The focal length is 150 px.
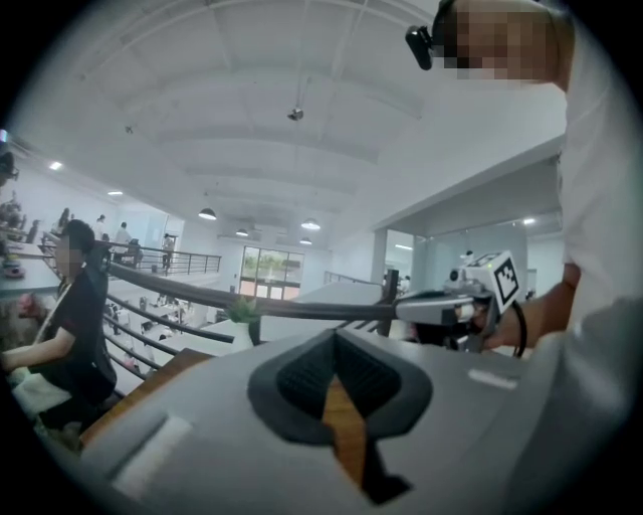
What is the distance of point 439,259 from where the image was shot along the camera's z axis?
12.083 ft

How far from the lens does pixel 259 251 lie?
6735mm

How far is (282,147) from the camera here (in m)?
3.125

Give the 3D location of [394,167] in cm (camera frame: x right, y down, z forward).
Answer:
(129.1, -167.5, 246.1)

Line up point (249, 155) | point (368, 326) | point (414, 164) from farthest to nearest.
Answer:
point (249, 155) > point (368, 326) > point (414, 164)

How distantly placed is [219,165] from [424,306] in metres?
5.649

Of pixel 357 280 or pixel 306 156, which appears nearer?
pixel 306 156

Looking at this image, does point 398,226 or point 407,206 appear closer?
point 407,206

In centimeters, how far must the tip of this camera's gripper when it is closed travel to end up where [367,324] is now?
267.7

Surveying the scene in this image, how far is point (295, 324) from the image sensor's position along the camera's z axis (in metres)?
2.131

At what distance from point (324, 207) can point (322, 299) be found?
4.291 metres

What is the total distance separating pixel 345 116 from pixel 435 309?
3.306m

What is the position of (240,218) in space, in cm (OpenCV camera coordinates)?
(-398.1, -179.3, 649.4)

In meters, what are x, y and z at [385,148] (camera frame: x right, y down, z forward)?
(1.308, -2.370, 2.776)

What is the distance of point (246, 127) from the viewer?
95.87 inches

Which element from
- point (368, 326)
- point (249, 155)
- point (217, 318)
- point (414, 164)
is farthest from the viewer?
point (217, 318)

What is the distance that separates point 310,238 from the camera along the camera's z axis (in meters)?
6.796

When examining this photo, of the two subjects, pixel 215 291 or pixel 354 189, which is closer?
pixel 215 291

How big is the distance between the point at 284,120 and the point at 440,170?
288.6cm

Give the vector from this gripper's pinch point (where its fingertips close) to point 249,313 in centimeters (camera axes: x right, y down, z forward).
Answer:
(-32.8, 18.6, 47.2)

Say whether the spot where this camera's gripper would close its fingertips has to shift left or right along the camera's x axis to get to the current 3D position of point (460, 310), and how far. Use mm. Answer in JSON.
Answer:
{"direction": "right", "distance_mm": 165}

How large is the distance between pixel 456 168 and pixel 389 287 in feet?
6.487

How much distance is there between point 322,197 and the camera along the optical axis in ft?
16.883

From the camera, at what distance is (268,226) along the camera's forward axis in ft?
21.666

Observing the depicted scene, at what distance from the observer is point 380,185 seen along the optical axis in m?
3.017

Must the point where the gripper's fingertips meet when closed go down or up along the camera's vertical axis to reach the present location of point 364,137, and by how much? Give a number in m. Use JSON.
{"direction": "up", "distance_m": 2.528}

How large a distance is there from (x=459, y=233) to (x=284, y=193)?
5534 mm
